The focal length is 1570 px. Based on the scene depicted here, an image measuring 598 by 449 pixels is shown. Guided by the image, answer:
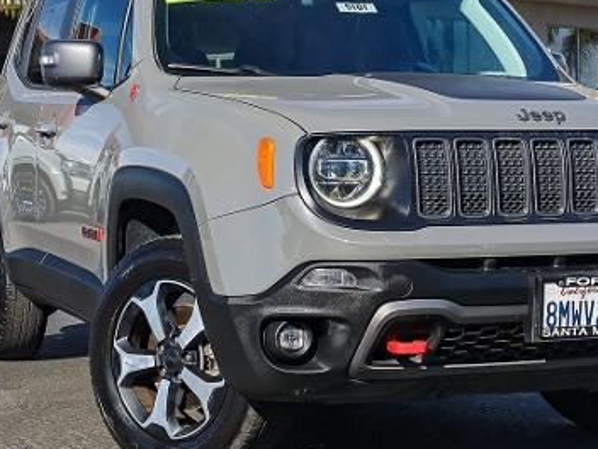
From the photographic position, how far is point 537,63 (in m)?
6.30

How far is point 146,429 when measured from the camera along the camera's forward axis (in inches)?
211

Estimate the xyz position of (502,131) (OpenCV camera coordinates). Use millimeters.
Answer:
(634, -289, 4897)

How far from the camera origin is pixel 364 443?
19.3ft

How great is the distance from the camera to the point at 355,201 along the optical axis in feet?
15.4

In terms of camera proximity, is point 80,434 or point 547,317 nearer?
point 547,317

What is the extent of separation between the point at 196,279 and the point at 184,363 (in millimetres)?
397

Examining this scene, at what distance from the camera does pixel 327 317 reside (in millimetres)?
4635

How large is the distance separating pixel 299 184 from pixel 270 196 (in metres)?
0.11

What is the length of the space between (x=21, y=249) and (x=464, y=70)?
2.26 meters

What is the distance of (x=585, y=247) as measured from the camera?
15.9 feet

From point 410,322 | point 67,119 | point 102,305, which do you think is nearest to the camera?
point 410,322

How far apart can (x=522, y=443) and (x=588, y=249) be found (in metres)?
1.26

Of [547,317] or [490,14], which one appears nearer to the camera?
[547,317]

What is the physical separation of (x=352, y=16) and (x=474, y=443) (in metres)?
1.69

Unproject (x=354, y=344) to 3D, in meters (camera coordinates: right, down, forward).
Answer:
(0.16, 0.35, 4.65)

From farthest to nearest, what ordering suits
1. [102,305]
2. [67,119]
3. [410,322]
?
[67,119]
[102,305]
[410,322]

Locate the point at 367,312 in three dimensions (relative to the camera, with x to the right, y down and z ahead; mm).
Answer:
(201, 256, 4599)

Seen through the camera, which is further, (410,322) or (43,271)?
(43,271)

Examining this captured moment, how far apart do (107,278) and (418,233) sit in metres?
1.57

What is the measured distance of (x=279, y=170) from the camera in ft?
15.4

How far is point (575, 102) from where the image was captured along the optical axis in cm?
521

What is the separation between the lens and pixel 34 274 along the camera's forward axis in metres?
6.87
